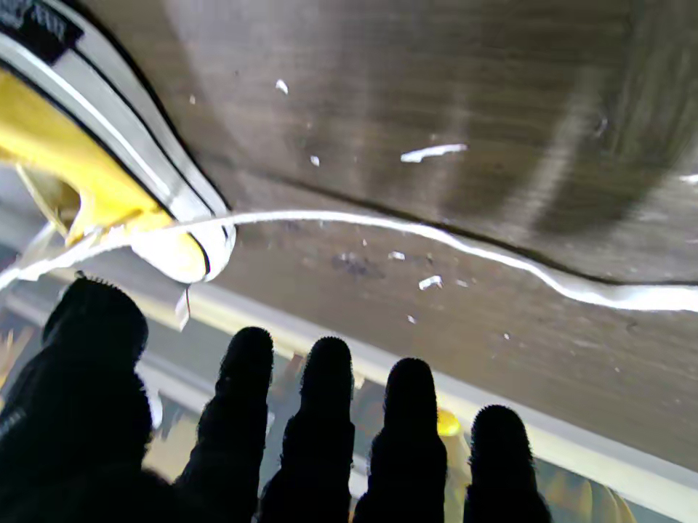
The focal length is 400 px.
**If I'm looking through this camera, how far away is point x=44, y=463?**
48 millimeters

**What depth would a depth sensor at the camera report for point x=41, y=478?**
46 millimeters

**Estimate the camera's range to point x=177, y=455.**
513 millimeters

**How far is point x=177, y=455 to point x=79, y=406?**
557 millimeters

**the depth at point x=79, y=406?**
54 millimeters

